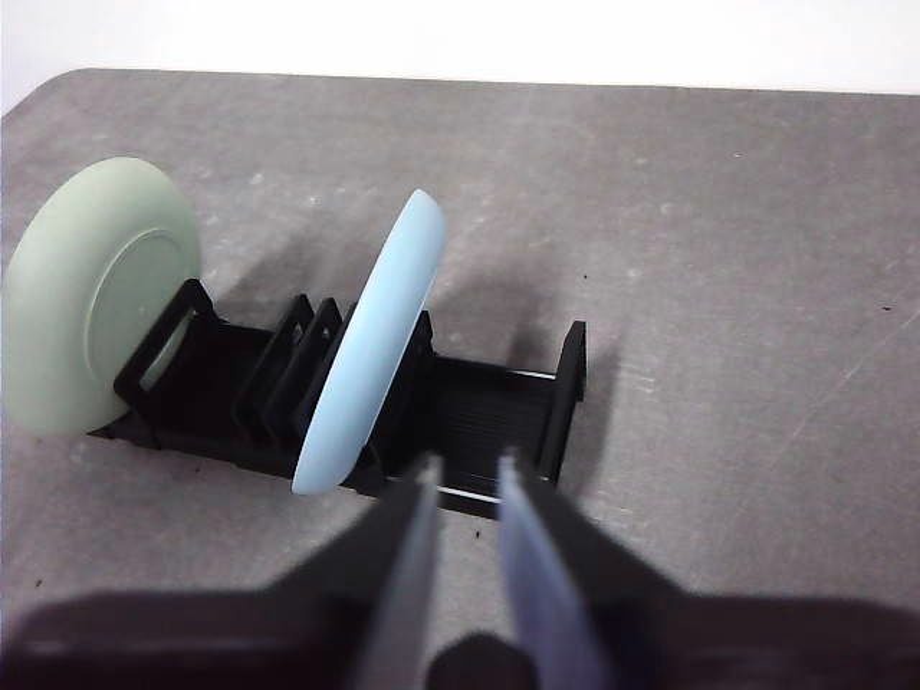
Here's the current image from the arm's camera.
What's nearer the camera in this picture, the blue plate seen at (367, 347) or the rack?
The blue plate.

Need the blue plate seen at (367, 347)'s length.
Roughly 0.172 m.

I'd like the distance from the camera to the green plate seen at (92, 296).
Roughly 0.393 m.

